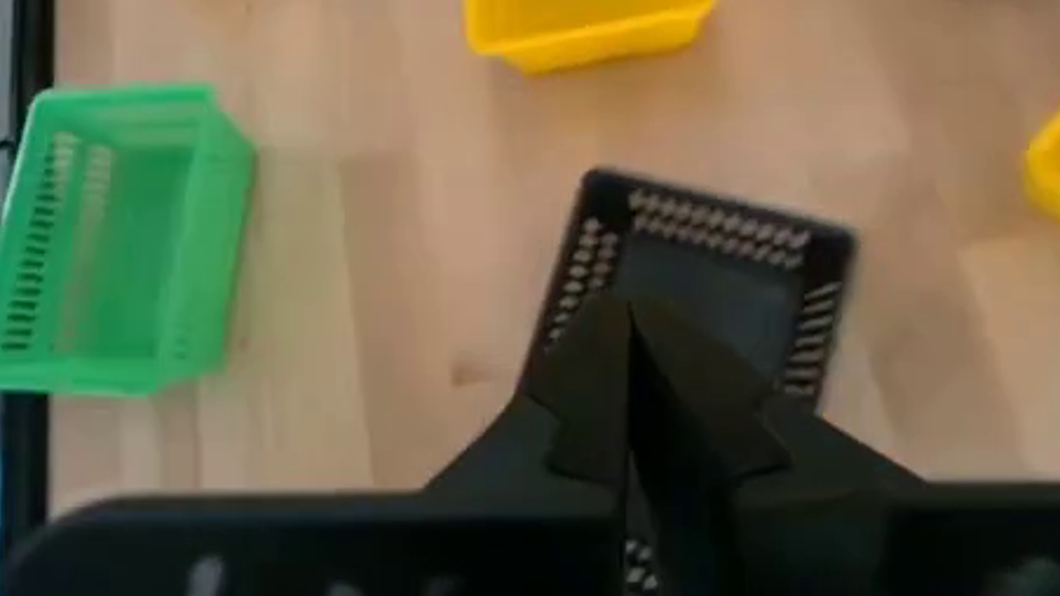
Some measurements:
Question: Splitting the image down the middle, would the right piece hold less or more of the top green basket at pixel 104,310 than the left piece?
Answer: less

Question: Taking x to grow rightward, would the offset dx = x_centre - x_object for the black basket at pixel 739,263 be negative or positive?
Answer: negative

